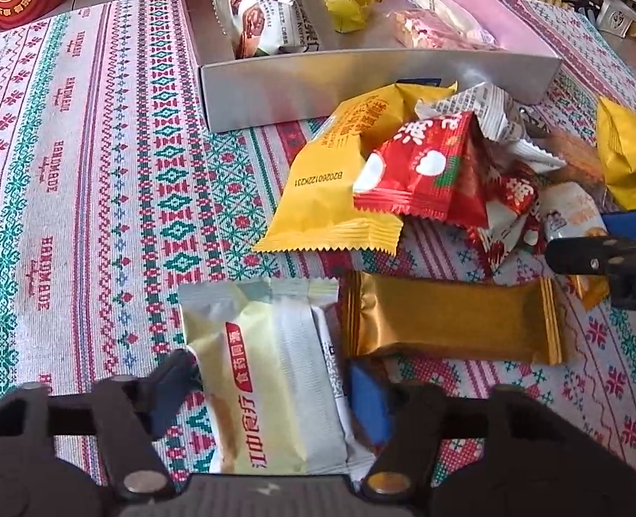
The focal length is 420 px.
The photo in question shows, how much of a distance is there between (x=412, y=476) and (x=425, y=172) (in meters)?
0.103

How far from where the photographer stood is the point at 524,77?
0.805ft

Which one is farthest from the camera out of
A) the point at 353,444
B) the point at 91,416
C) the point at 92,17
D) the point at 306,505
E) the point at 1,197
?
the point at 92,17

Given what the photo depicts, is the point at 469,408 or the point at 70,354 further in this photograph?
the point at 70,354

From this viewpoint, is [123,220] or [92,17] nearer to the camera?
[123,220]

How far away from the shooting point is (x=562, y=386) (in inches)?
6.42

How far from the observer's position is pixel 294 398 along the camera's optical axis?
5.33 inches

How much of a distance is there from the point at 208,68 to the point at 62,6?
1168 millimetres

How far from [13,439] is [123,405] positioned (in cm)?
2.7

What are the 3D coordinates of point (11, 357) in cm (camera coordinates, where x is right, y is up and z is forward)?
(-13.5, -4.4, 14.4)

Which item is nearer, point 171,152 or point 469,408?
point 469,408

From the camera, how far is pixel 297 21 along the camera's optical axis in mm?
206

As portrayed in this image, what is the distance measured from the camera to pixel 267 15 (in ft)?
0.667

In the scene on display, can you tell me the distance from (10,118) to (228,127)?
16.2 centimetres

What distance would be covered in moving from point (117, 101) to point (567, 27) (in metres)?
0.519

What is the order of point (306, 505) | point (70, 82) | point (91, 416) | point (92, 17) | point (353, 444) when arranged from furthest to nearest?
point (92, 17), point (70, 82), point (353, 444), point (91, 416), point (306, 505)

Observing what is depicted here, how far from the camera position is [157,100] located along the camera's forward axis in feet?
0.762

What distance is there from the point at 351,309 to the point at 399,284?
0.073 ft

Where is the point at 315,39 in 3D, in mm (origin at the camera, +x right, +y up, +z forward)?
(1, 128, 218)

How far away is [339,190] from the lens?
15.4cm

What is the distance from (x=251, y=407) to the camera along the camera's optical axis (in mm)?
134

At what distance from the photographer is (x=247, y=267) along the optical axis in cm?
18.2

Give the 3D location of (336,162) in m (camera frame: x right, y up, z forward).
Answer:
(0.007, 0.037, 0.158)
